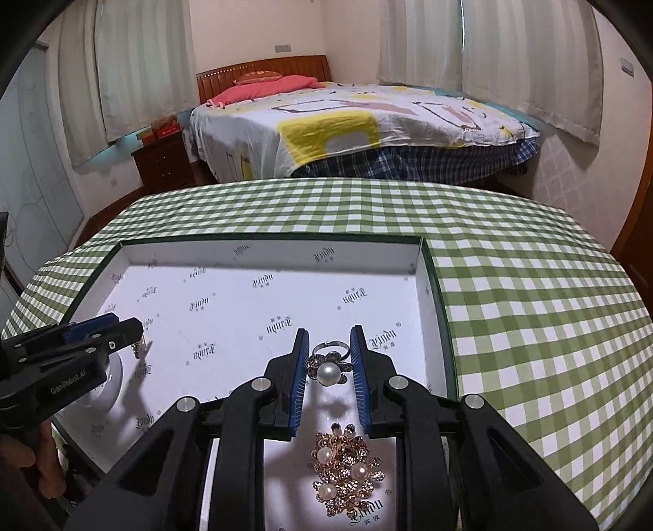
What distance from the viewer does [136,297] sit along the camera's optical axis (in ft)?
0.654

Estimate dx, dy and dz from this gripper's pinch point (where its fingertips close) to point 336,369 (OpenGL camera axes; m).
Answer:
(0.002, -0.008, 0.018)

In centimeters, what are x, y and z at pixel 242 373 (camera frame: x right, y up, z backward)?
(-5.7, -6.4, -14.6)

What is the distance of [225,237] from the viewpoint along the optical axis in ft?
0.673

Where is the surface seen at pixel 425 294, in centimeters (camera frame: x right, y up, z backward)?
(6.5, -1.4, -16.5)

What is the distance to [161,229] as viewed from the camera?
0.312 m

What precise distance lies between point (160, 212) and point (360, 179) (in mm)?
367

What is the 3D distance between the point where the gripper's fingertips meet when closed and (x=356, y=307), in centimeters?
5.4

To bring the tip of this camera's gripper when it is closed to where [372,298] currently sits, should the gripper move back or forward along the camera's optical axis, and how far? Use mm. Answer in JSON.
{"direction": "forward", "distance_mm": 54}

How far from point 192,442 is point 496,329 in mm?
193

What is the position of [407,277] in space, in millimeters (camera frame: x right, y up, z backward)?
(62, -2, -196)

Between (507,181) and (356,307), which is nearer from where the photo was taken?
(356,307)

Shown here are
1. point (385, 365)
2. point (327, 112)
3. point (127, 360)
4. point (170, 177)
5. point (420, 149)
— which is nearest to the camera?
point (385, 365)

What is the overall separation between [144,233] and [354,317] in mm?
350

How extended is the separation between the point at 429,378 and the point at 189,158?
7.983 feet

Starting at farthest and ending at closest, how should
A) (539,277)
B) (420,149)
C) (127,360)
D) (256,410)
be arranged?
1. (420,149)
2. (539,277)
3. (127,360)
4. (256,410)

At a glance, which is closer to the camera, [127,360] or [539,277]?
[127,360]

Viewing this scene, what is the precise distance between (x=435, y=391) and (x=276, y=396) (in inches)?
3.58

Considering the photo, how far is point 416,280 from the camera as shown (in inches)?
7.53

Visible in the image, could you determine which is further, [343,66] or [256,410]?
[343,66]

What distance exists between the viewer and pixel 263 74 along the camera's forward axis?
1.547 metres

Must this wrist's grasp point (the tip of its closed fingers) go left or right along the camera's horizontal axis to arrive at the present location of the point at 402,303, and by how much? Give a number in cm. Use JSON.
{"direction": "right", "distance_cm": 5.2}

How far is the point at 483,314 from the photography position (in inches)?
6.56

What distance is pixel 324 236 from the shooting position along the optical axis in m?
0.193

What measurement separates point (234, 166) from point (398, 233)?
0.641 m

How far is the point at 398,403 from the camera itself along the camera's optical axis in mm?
69

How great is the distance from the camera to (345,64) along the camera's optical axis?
1844mm
